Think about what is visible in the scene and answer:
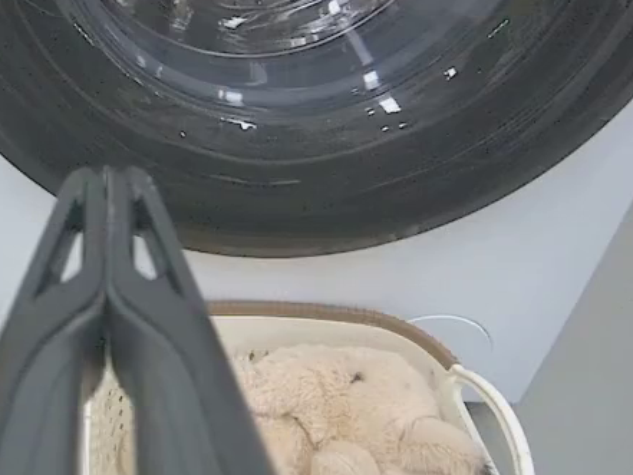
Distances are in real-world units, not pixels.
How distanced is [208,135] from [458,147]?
6.80 inches

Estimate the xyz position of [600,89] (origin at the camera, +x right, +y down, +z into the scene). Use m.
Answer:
(0.179, -0.097, 0.502)

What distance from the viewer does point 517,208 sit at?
60.9 centimetres

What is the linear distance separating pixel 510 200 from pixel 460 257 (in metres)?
0.063

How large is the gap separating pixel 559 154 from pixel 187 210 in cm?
25.5

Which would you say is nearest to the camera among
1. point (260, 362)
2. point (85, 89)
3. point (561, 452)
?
point (85, 89)

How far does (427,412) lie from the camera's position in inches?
22.72

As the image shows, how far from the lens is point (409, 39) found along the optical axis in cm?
52.6

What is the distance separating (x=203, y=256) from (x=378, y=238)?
140mm

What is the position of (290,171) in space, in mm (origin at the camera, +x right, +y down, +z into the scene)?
(-18, -46, 513)

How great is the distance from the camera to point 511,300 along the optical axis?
0.675 metres

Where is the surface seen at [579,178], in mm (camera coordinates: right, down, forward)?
(194, -47, 599)

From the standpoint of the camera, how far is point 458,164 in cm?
52.9

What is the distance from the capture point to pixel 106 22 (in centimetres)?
46.2

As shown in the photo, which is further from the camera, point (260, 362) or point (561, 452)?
point (561, 452)

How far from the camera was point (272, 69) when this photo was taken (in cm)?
53.2

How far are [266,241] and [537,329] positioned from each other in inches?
11.56

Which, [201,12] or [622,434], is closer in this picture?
[201,12]

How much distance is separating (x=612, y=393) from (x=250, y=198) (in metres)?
0.526

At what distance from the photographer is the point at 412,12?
0.524m

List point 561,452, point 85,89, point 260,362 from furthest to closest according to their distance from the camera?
1. point 561,452
2. point 260,362
3. point 85,89

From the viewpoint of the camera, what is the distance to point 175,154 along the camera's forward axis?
0.485 meters

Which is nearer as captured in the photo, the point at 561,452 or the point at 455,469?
the point at 455,469
